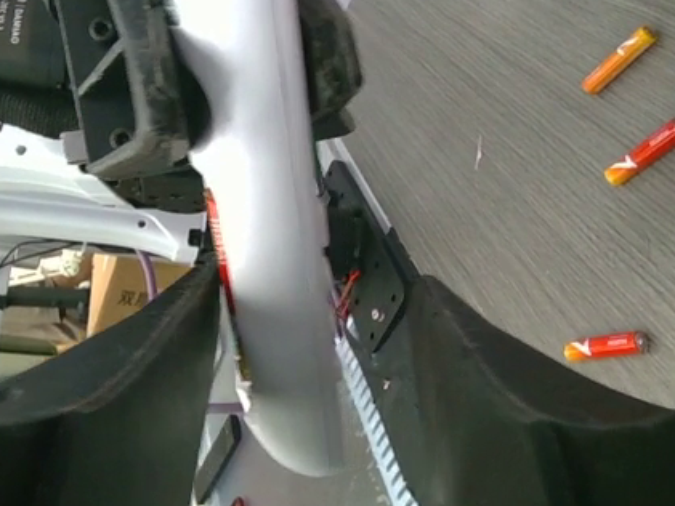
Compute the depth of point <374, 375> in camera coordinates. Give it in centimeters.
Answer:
49.7 cm
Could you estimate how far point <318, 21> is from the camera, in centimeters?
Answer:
10.1 cm
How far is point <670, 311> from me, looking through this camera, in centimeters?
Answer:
28.5 cm
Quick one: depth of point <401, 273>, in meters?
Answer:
0.479 m
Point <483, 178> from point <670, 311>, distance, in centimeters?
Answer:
15.8 cm
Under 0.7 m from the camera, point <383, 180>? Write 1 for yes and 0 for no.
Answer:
1
